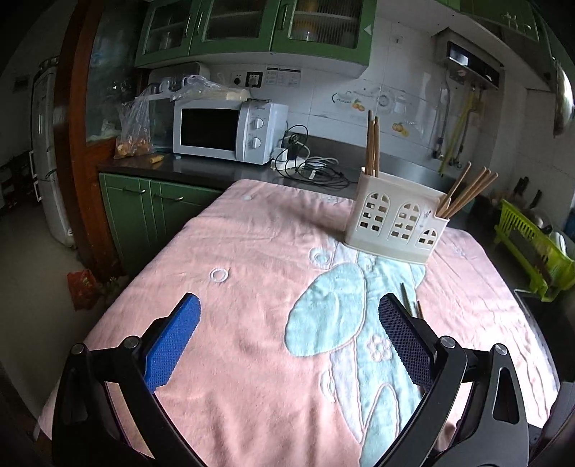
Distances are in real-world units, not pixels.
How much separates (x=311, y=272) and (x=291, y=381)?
17.3cm

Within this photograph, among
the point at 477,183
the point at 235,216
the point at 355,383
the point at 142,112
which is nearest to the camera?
the point at 355,383

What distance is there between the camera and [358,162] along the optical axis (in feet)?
3.493

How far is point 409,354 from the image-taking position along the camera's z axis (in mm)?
73

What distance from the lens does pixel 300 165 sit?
90.7 cm

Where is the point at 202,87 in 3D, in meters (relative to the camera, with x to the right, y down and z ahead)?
(-0.352, -0.582, 0.704)

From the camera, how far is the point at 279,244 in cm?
38.5

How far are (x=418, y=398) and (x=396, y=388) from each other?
0.112 feet

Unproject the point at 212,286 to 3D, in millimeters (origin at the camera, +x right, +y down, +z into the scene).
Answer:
(-103, 72, 278)

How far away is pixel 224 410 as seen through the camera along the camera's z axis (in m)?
0.147

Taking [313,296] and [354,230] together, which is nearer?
[313,296]

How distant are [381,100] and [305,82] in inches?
15.37

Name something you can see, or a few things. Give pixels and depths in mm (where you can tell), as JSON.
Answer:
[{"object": "green dish rack", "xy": [532, 247]}, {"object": "white microwave", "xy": [230, 129], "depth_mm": 756}]

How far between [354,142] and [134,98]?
122.9 centimetres

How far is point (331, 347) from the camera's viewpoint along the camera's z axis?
22.8 cm

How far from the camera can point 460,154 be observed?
2.974ft

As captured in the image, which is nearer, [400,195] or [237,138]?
[400,195]

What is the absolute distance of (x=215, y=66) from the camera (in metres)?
0.888
